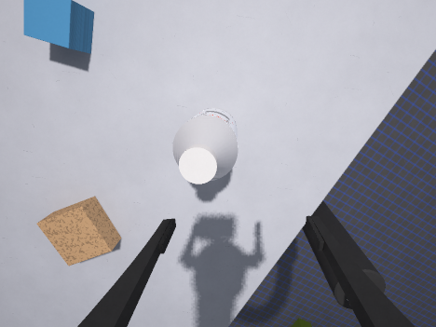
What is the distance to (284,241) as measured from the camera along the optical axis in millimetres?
417

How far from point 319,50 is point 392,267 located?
1442mm

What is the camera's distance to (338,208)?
121.0 centimetres

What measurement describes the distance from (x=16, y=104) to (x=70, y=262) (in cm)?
24.0

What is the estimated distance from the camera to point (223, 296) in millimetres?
458

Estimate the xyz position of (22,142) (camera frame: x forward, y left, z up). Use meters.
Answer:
(0.399, 0.280, 0.029)

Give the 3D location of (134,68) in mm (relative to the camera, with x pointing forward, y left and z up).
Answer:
(360, 108, 124)

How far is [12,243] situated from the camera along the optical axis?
1.479ft

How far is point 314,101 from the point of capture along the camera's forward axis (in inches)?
13.91

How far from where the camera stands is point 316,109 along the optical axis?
35.6cm

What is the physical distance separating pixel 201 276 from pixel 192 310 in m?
0.08

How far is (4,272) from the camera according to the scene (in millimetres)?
470

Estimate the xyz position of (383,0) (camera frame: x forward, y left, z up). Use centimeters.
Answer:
(31.6, -20.5, 19.9)

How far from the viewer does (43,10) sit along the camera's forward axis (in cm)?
30.5

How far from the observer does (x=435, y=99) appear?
1.04 meters
